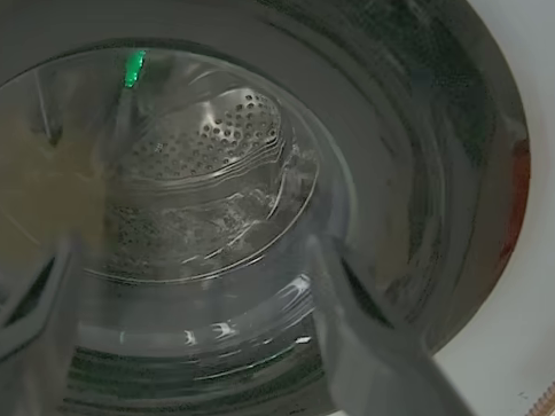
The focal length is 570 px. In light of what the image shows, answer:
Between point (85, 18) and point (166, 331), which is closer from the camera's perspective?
point (85, 18)

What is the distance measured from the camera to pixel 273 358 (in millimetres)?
515

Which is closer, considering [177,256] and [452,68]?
[452,68]

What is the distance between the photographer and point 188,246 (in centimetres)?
49.6

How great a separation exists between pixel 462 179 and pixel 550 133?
0.100 meters

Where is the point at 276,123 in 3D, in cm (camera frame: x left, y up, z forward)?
(0.2, 6.1, 41.6)

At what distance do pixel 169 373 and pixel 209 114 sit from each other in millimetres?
255

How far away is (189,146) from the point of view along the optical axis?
1.433ft

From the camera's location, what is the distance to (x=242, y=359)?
522mm

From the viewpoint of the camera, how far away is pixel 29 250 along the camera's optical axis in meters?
0.452

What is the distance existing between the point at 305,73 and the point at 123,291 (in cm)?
28.3

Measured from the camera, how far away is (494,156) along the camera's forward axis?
1.272 feet

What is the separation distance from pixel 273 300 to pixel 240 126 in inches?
6.37

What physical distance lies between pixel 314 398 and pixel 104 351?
0.200 meters

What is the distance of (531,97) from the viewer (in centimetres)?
42.1

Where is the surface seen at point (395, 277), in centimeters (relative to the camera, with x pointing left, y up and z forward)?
(-8.5, -5.2, 44.3)

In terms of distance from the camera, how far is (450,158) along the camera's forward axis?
38.1cm

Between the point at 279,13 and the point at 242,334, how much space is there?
0.995ft

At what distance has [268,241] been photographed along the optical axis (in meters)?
0.488

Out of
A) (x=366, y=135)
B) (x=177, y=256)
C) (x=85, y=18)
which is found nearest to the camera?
(x=85, y=18)

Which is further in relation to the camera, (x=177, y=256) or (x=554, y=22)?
(x=177, y=256)

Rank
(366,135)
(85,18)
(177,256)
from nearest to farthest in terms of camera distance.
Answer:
1. (85,18)
2. (366,135)
3. (177,256)

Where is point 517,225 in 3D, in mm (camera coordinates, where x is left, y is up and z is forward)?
(-170, -13, 441)
